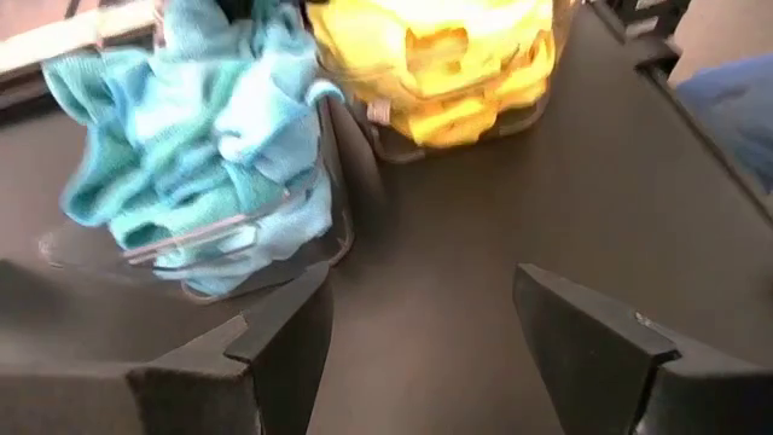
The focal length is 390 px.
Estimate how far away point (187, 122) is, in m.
0.208
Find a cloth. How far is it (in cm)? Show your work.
Pixel: (454, 59)
Endpoints: (333, 73), (550, 73)
Apparent size = 550 - 333 = 217 px
True size ≈ 14.9 cm
Depth = focal length * true size / apparent size = 390 * 14.9 / 217 = 26.8 cm
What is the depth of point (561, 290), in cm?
8.6
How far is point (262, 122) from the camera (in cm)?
19.5
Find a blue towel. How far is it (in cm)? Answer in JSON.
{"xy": [726, 94], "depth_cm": 56.3}
